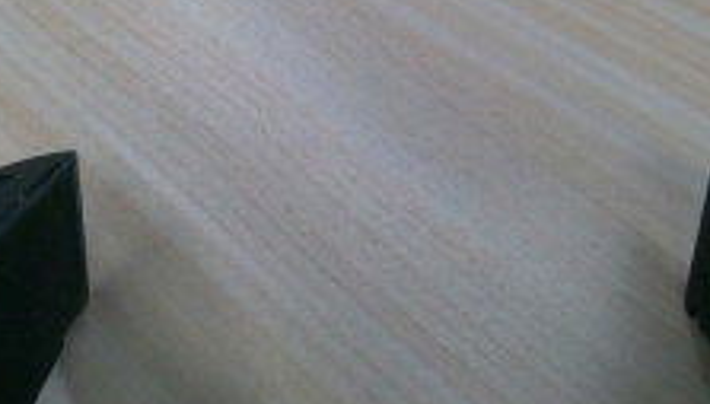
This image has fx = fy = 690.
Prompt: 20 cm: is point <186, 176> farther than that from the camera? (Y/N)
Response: N

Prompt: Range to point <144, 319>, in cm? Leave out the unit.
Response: 10.0

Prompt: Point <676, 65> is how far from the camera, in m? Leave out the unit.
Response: 0.121

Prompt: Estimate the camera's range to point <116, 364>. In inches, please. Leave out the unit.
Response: 3.8

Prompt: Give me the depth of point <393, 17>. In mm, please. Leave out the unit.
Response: 122

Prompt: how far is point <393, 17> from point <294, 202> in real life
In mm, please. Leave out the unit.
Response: 39

